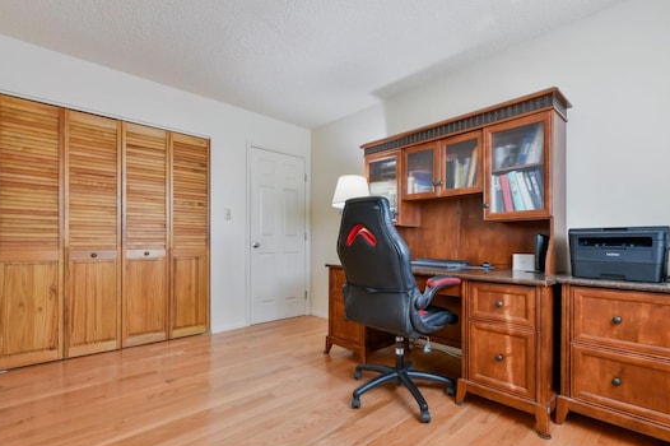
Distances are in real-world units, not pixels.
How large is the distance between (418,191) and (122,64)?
8.72 feet

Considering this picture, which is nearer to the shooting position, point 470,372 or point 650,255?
point 650,255

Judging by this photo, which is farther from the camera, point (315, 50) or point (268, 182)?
point (268, 182)

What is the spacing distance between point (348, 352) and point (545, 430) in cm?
159

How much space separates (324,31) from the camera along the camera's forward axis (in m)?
2.40

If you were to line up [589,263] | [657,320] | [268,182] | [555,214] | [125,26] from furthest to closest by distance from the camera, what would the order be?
[268,182], [125,26], [555,214], [589,263], [657,320]

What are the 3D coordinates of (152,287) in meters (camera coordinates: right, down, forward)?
(-1.69, 0.61, 3.18)

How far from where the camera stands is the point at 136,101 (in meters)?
3.17

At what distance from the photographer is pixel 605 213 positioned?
2.01 meters

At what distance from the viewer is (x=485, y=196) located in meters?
2.25

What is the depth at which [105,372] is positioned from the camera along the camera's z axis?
2453 mm

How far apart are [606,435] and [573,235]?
3.23ft

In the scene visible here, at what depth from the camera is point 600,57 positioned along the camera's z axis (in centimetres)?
210

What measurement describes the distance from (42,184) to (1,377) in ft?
4.62

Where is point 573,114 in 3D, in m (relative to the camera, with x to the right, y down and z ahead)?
(1.55, -0.70, 2.18)

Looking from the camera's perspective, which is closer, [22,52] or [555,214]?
[555,214]

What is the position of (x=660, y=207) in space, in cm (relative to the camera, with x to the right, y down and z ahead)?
(181, -9, 183)

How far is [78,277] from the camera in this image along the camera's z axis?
2819 millimetres

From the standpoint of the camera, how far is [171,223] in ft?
10.9

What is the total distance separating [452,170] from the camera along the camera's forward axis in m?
2.50

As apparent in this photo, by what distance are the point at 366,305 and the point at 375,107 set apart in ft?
7.74

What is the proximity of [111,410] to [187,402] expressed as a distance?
1.29 feet

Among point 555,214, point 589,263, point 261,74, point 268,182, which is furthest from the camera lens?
point 268,182
